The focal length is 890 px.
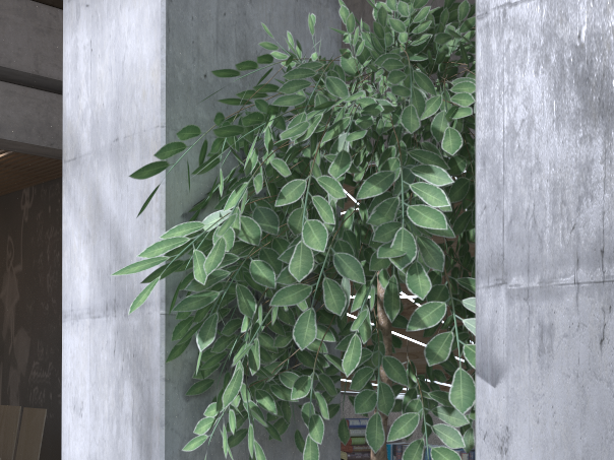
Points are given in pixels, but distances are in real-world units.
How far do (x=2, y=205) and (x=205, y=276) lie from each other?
336 inches

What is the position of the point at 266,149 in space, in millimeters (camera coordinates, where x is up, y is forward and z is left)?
(135, 1568, 69)

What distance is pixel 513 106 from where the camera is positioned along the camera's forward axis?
46.8 inches

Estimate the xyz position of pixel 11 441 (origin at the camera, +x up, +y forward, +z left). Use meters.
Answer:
(-1.62, 6.73, 2.28)

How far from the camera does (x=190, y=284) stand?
4.78ft

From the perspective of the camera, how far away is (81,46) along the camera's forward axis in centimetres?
205

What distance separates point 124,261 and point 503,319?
0.94 metres

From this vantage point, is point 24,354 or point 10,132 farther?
point 24,354

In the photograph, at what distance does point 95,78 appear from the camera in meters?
2.00

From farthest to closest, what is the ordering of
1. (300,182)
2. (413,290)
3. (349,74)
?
(349,74) → (300,182) → (413,290)

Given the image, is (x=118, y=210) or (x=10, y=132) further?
(x=10, y=132)

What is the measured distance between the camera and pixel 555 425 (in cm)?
108

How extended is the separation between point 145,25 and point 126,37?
7 centimetres

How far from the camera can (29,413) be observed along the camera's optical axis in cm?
650

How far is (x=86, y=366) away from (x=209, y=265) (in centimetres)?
67

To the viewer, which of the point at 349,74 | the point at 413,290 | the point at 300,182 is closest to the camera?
the point at 413,290

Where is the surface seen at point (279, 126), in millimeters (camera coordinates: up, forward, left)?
(196, 1762, 54)

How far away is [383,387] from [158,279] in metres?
0.39

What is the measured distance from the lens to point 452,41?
63.4 inches

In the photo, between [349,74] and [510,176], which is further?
[349,74]

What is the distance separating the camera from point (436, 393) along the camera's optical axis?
1367 mm

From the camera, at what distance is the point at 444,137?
1.37 metres

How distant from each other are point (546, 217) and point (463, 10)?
0.55 meters
